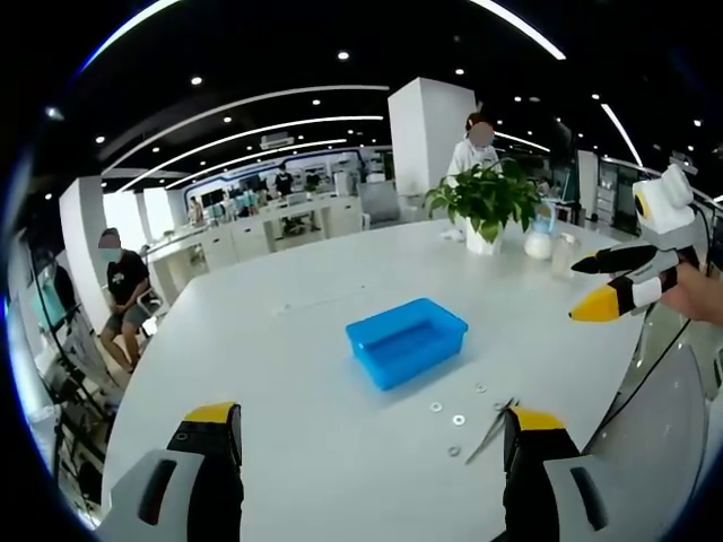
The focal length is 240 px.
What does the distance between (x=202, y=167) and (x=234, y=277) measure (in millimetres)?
5552

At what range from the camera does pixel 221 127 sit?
2.72 metres

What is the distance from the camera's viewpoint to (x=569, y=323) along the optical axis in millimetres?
392

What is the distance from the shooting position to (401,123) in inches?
105.44

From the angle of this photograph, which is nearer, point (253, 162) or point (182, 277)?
point (182, 277)

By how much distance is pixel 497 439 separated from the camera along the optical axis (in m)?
0.23

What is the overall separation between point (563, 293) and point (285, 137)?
532.0cm

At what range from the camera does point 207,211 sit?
3.88 meters

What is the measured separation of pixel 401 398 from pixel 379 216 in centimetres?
247.3

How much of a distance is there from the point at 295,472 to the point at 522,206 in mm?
824

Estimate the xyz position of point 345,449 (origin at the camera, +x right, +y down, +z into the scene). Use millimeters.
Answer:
(-37, 197, 251)

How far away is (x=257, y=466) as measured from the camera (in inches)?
8.69

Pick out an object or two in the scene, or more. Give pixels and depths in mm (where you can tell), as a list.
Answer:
- tweezers [494, 428]: 246 mm
- glass [542, 242]
- container [407, 338]: 432 mm

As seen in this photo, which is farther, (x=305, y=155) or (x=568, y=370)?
(x=305, y=155)

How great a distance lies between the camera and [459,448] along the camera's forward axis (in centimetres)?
23.3

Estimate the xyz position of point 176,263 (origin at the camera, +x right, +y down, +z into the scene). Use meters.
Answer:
(-2.671, -0.387, 2.395)

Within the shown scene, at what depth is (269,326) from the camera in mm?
510
